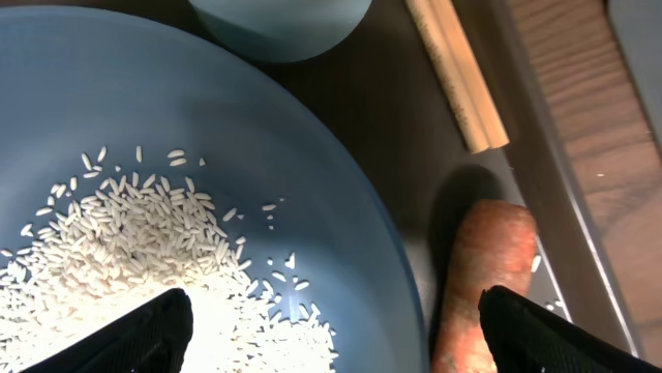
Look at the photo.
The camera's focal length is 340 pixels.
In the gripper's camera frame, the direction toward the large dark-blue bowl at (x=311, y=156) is up.
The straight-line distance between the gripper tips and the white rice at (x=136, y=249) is 8.5 cm.
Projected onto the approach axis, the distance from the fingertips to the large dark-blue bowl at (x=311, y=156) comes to 2.1 cm.
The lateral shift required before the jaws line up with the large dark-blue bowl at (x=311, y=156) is 0.5 cm left.
